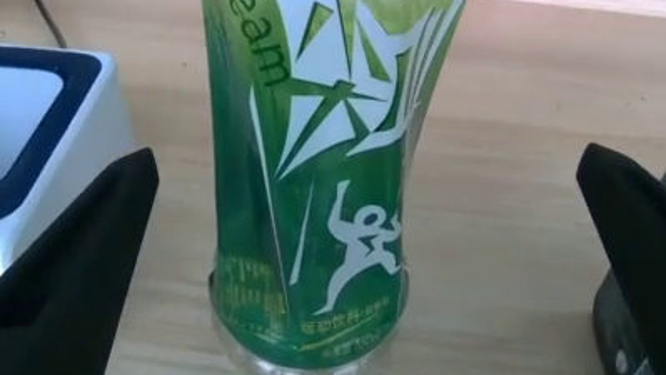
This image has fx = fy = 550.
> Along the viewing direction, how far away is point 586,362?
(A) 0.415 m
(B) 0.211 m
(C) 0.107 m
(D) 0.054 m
B
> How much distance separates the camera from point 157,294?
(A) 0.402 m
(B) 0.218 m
B
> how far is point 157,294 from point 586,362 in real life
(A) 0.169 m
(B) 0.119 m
A
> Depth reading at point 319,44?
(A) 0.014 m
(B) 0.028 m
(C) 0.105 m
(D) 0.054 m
C
